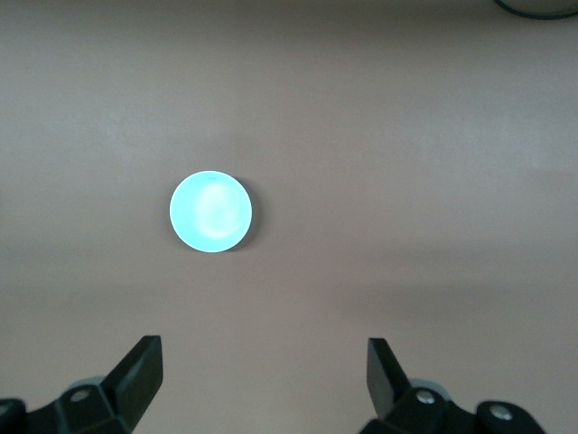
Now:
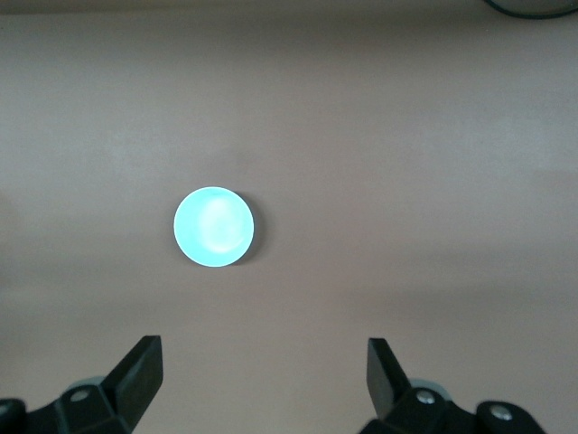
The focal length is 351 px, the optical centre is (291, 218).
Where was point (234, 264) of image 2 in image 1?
[230, 250]
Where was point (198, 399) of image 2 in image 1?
[187, 384]
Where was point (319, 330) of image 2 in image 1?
[312, 319]
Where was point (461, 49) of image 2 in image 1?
[465, 45]
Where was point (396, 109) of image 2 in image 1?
[398, 102]
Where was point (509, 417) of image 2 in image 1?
on the gripper
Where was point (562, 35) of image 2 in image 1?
[562, 37]
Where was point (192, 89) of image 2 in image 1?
[193, 70]
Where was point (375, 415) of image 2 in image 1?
on the gripper
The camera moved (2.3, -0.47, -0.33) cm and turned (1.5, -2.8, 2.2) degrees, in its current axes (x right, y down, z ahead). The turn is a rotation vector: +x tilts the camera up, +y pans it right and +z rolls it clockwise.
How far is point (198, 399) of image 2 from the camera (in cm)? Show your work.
Match in image 1: (187, 384)
Lens distortion: small
With the camera's turn undone = (187, 384) rotated by (-1.5, 2.8, -2.2) degrees = (211, 397)
Parallax in x = 211 - 198 = 13 px
Pixels from centre = 211 - 291 = -80 px
Depth = (focal length · move right - pixels from centre · move ahead) / parallax = (351 · 2.3 - (-80) · (-0.33)) / 13 = (807.3 - 26.4) / 13 = 780.9 / 13 = 60.1 cm
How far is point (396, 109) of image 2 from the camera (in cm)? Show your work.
Match in image 1: (398, 102)
Lens distortion: small
With the camera's turn undone = (398, 102) rotated by (-1.5, 2.8, -2.2) degrees = (412, 106)
Parallax in x = 412 - 396 = 16 px
Pixels from centre = 412 - 291 = 121 px
Depth = (focal length · move right - pixels from centre · move ahead) / parallax = (351 · 2.3 - 121 · (-0.33)) / 16 = (807.3 - (-39.93)) / 16 = 847.23 / 16 = 53.0 cm
